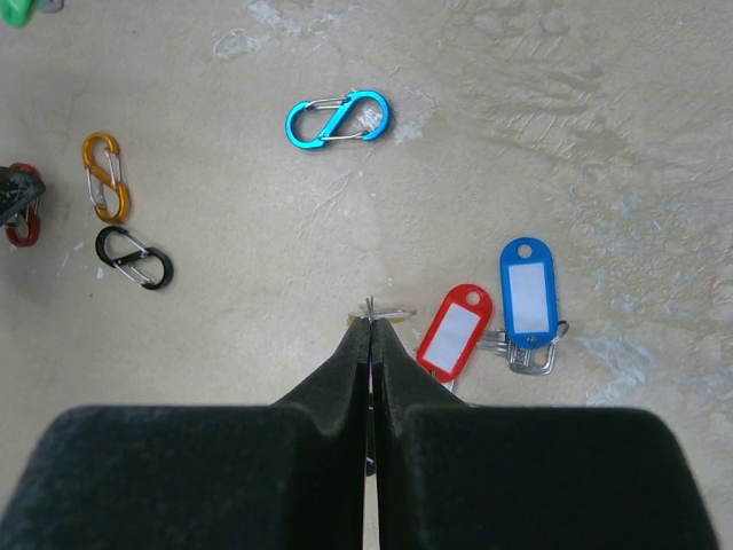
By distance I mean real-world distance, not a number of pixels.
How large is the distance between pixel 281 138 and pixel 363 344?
0.14 metres

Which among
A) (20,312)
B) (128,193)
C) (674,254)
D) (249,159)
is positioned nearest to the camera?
(674,254)

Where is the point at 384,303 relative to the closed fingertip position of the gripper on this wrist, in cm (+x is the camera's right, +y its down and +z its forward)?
(0.6, -0.5, 6.8)

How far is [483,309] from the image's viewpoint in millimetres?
202

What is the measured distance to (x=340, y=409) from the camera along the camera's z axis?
0.08 meters

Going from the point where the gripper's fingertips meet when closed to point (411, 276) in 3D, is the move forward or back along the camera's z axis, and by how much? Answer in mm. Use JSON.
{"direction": "forward", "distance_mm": 63}

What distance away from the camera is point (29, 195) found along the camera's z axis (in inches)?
10.17

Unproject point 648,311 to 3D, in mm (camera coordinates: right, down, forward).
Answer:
(114, 12, 185)

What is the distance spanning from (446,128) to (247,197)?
10.5 centimetres

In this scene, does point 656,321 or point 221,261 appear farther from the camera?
point 221,261

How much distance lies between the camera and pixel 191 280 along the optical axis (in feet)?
0.81

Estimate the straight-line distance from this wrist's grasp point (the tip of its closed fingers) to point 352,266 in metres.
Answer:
0.07

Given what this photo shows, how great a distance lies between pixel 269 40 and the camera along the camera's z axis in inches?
8.68

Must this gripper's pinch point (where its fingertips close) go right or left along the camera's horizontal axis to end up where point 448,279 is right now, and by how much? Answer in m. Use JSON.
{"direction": "right", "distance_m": 0.035}

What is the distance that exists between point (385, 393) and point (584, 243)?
5.57 inches

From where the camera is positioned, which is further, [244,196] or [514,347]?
[244,196]

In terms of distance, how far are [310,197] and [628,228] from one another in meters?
0.14

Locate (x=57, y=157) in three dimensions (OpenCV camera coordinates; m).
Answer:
(-0.189, -0.074, 0.266)

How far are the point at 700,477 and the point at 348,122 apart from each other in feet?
0.72

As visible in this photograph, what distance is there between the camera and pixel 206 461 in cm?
3.2

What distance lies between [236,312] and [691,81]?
0.752 ft

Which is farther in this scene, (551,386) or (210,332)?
(210,332)

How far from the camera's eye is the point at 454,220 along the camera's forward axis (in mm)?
204

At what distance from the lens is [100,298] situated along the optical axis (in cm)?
26.8

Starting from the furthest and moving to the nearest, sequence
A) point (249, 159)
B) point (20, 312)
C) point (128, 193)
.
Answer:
point (20, 312)
point (128, 193)
point (249, 159)

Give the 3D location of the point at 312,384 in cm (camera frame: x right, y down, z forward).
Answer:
(-1.2, 2.1, 9.0)

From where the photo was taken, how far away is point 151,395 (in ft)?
0.87
